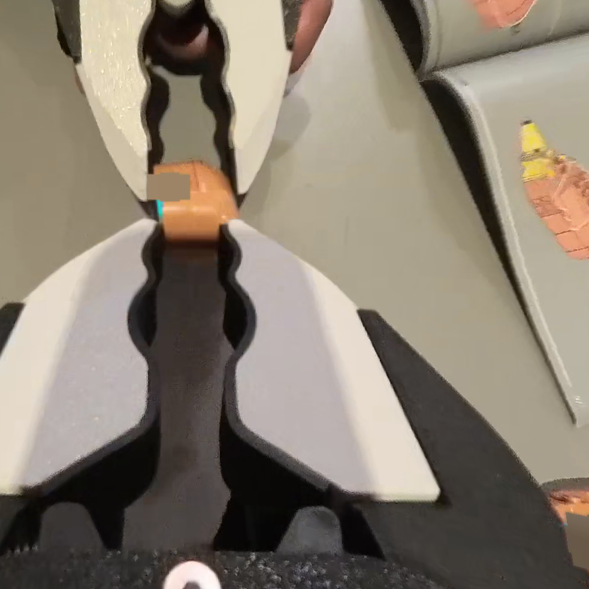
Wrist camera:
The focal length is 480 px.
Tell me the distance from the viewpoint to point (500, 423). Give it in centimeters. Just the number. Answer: 24.1
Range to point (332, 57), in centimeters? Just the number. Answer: 27.2
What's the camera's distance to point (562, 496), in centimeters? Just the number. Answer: 22.7
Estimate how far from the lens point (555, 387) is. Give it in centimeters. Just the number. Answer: 24.8
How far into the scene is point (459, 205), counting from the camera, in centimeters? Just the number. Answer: 26.2
